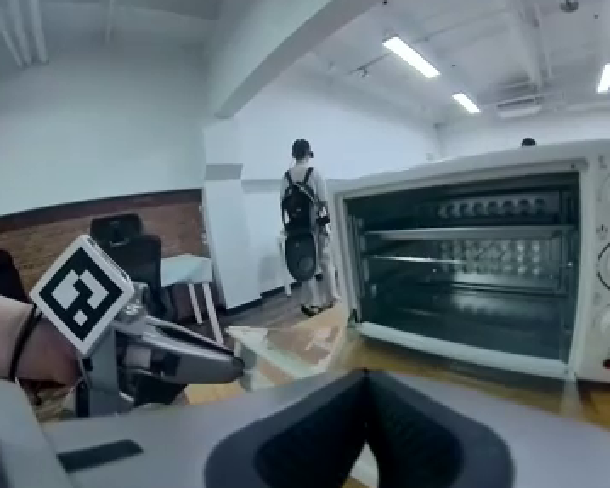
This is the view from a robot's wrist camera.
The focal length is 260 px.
**Question:** How far back from the lens is the point at <209, 48>, in meters?
**Answer:** 2.45 m.

**Question:** Which is the more faraway one, the point at <196, 216> or the point at <367, 90>?
**Answer:** The point at <367, 90>.

**Question:** What's the depth to the point at <466, 116>, in meters?
**Answer:** 4.63 m.

**Question:** What's the camera's distance to the point at <327, 259>, in meters?
**Answer:** 2.46 m.

